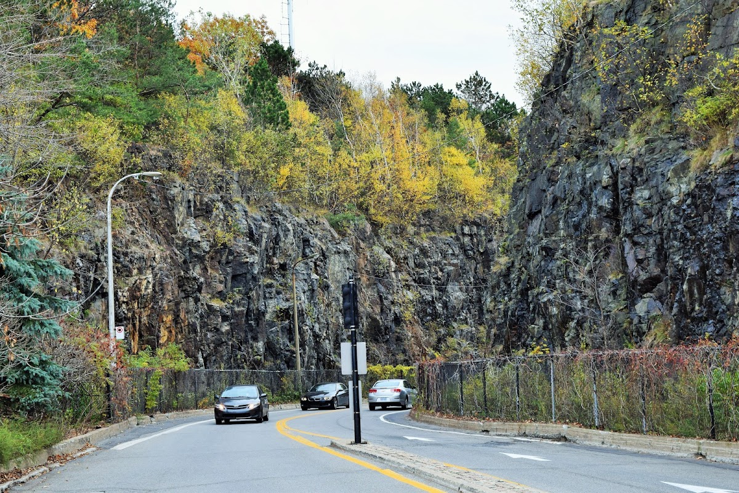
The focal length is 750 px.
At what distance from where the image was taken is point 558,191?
1497 inches

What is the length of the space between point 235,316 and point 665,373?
33990 millimetres

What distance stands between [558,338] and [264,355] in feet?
70.2

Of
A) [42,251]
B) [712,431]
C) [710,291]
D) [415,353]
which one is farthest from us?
[415,353]

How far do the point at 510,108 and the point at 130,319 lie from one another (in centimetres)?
5184

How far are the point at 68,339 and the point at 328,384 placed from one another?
2376cm

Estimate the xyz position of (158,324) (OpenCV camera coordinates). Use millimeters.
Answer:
(-11108, 4103, 39344)

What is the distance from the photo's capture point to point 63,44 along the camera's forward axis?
23406 millimetres

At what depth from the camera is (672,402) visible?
608 inches

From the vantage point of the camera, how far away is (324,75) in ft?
254

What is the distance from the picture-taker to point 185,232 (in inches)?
1742

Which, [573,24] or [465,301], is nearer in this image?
[573,24]

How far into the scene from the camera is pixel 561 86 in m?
41.0

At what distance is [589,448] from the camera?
15969 millimetres

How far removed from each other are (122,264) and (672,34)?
27.9 metres

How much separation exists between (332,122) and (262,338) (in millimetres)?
31245

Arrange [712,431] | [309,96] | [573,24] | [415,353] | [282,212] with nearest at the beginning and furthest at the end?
[712,431] < [573,24] < [282,212] < [415,353] < [309,96]

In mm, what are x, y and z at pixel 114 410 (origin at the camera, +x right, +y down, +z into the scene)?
(-8057, 5180, 23578)

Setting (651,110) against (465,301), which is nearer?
(651,110)

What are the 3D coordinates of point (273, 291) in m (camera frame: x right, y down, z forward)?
(-6.56, 3.04, 50.81)

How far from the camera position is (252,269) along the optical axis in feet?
157

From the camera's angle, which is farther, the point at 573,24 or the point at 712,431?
the point at 573,24

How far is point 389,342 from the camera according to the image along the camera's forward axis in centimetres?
6406
